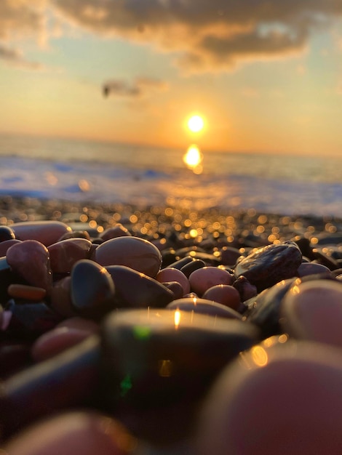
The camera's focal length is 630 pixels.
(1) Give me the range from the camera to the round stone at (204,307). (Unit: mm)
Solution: About 199 millimetres from the camera.
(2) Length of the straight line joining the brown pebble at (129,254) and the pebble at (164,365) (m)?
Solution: I get 0.094 metres.
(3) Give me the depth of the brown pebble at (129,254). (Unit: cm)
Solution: 25.5 centimetres, roughly.
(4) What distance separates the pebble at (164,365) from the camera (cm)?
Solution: 16.6 centimetres.
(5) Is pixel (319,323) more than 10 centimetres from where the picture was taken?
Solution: Yes
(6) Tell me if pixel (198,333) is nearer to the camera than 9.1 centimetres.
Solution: No
